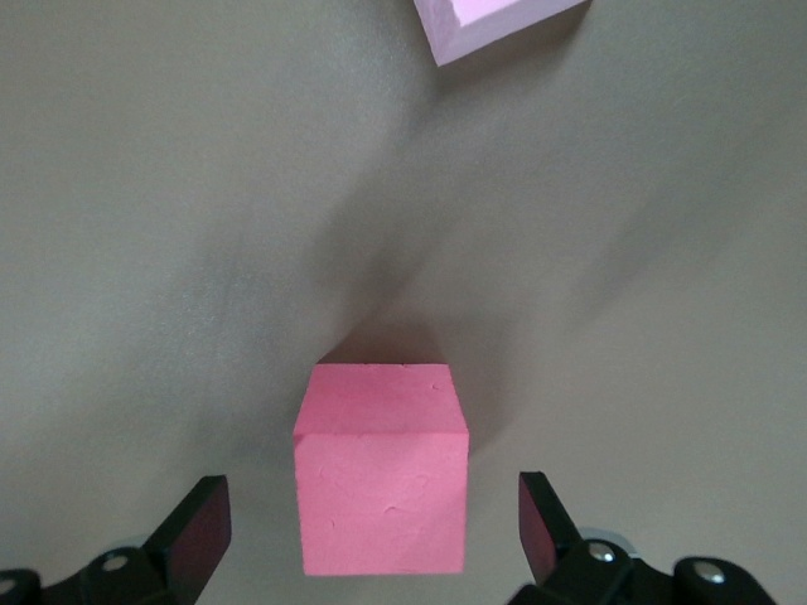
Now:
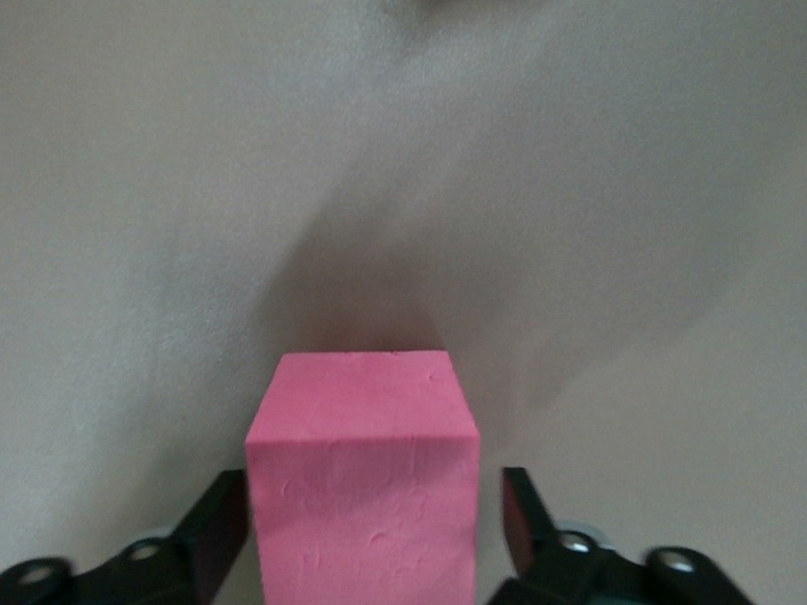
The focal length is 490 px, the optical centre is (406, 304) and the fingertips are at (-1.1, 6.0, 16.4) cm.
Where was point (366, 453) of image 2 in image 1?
[382, 445]
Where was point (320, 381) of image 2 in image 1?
[347, 387]
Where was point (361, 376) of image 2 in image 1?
[378, 384]
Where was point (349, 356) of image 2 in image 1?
[368, 367]
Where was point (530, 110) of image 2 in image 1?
[517, 174]
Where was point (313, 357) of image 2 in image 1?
[340, 367]
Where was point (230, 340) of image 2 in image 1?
[272, 352]
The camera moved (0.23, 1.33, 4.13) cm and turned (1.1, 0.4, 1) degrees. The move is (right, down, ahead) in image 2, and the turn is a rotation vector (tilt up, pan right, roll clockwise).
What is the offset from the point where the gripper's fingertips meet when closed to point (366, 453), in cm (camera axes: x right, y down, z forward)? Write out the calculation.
Same point in image 1: (382, 445)
Lens distortion: small, but the parallax is too slight for a reliable depth
Depth ≈ 11.6 cm
Right of the camera = (x − centre x) × depth / focal length = (366 − 406) × 11.6 / 490 = -0.9 cm
Down from the camera = (y − centre y) × depth / focal length = (453 − 304) × 11.6 / 490 = 3.5 cm
Offset = (right, down, depth) − fingertips = (-0.9, 3.5, 11.6) − (-1.1, 6.0, 16.4) = (0.2, -2.5, -4.8) cm
Between the fingers? no
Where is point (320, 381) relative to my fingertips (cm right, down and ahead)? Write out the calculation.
Same point in image 1: (347, 387)
Lens distortion: small
Corrected for the turn = (347, 387) rotated by (-1.1, -0.4, -1) degrees = (345, 398)
Disparity in x = 345 − 320 = 25 px
Pixels from centre = 345 − 406 = -61 px
Depth = (focal length × move right − pixels from centre × move ahead) / disparity = (490 × 0.23 − (-61) × 4.13) / 25 = (112.7 − (-251.93)) / 25 = 364.63 / 25 = 14.6 cm
Right of the camera = (x − centre x) × depth / focal length = (320 − 406) × 14.6 / 490 = -2.6 cm
Down from the camera = (y − centre y) × depth / focal length = (381 − 304) × 14.6 / 490 = 2.3 cm
Offset = (right, down, depth) − fingertips = (-2.6, 2.3, 14.6) − (-1.1, 6.0, 16.4) = (-1.5, -3.7, -1.8) cm
Between the fingers? no
